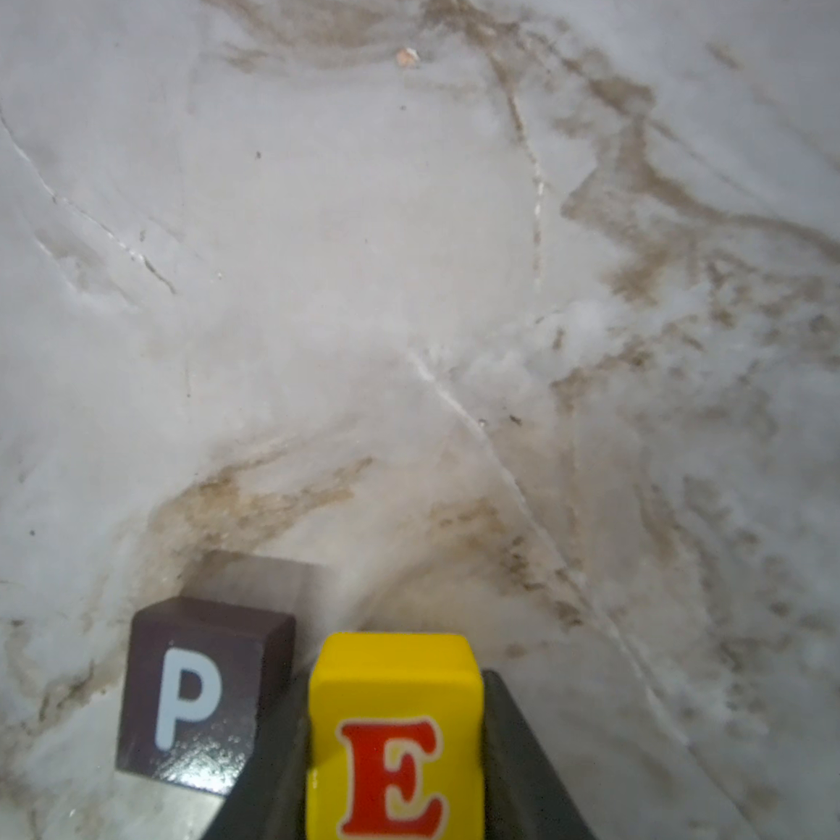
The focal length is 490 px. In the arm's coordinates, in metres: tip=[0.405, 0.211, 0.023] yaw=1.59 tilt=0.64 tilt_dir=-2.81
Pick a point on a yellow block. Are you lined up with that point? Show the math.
Yellow block: pixel (395, 780)
Spot straight below the gripper: (400, 699)
Offset right in the picture: about 0.003 m
Offset up in the picture: about -0.006 m
Picture right, in the arm's axes = (cos(yaw), sin(yaw)) = (cos(1.59), sin(1.59)) = (-0.019, 1.000)
Picture up, in the arm's axes = (-sin(yaw), cos(yaw)) = (-1.000, -0.019)
Move = offset right * picture right + offset up * picture up = 0.003 * (-0.019, 1.000) + (-0.006) * (-1.000, -0.019) = (0.006, 0.003) m
New position = tip + move = (0.405, 0.211) + (0.006, 0.003) = (0.411, 0.214) m
Length of the move = sqrt(0.006^2 + 0.003^2) = 0.007 m
Lined up (within 0.02 m)? 0.007 < 0.02, so yes
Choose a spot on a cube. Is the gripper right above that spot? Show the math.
Cube: pixel (211, 654)
Spot straight below the gripper: (400, 699)
Offset right in the picture: about -0.036 m
Offset up in the picture: about 0.008 m
Picture right, in the arm's axes = (cos(yaw), sin(yaw)) = (cos(1.59), sin(1.59)) = (-0.019, 1.000)
Picture up, in the arm's axes = (-sin(yaw), cos(yaw)) = (-1.000, -0.019)
Move = offset right * picture right + offset up * picture up = -0.036 * (-0.019, 1.000) + 0.008 * (-1.000, -0.019) = (-0.007, -0.036) m
New position = tip + move = (0.405, 0.211) + (-0.007, -0.036) = (0.398, 0.175) m
Length of the move = sqrt((-0.007)^2 + (-0.036)^2) = 0.037 m
Lined up (within 0.02 m)? 0.037 >= 0.02, so no
